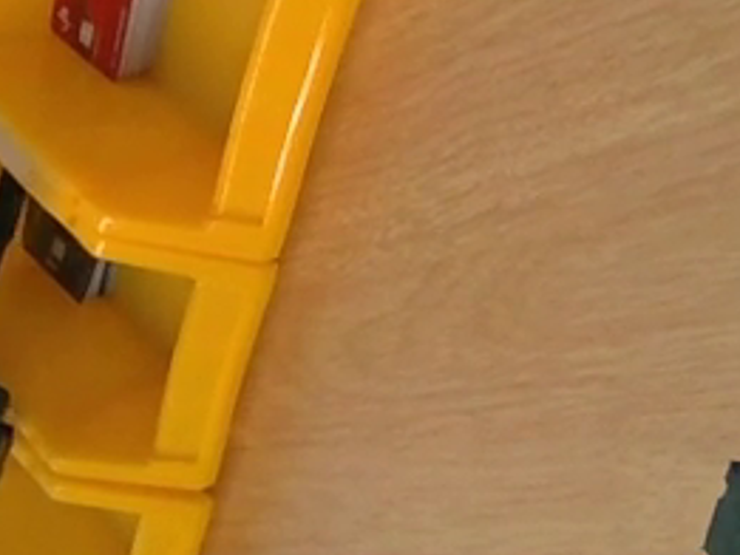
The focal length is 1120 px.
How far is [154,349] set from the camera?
51.7 cm

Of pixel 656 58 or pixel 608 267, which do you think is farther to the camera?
pixel 608 267

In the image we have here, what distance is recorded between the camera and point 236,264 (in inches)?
15.96

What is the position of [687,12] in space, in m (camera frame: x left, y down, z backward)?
(-0.086, -0.073, -0.314)

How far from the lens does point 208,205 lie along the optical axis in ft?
1.329

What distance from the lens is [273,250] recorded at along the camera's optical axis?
40.4 centimetres

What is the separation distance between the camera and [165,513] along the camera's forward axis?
1.563 feet

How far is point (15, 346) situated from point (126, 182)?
13.3cm

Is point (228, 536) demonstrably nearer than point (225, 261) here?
No

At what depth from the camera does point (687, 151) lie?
326mm

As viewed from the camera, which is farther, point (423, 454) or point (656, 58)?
point (423, 454)

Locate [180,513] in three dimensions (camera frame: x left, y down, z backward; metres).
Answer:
(0.081, 0.099, -0.478)

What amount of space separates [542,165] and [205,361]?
15.6 cm

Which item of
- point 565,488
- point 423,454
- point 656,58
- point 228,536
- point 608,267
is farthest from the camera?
point 228,536

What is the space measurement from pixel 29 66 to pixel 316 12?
0.529 feet

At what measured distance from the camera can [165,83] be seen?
0.462m

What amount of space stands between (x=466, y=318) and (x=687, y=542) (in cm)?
9.4

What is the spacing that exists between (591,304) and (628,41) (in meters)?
0.083

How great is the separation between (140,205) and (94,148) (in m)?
0.040

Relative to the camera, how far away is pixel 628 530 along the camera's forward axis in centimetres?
37.6

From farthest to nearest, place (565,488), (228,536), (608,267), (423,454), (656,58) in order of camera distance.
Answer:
(228,536), (423,454), (565,488), (608,267), (656,58)

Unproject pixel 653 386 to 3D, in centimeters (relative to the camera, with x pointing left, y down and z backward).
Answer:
(-8.3, 3.1, -35.6)

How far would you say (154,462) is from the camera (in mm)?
462
